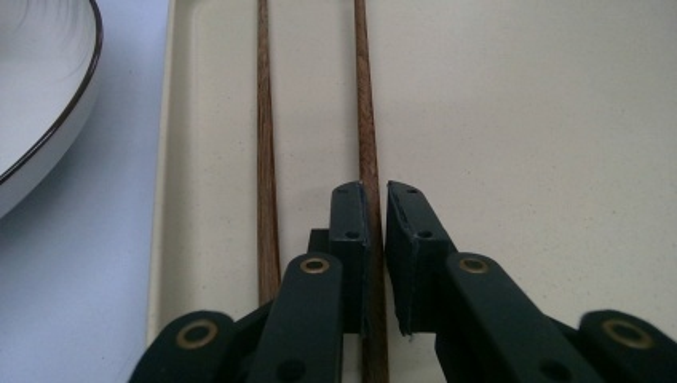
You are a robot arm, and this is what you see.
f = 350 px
Need to know the nearer one: pixel (495,77) or pixel (337,211). Answer in a sentence.
Looking at pixel (495,77) and pixel (337,211), what sits nearer the lens is pixel (337,211).
Say whether pixel (508,107) is located less than 200 millimeters from the camera that shot this. (Y/N)
Y
For this image, determine the depth of pixel (222,31). (in mm) Answer in a sentence.
Pixel (222,31) sits 169 millimeters from the camera.
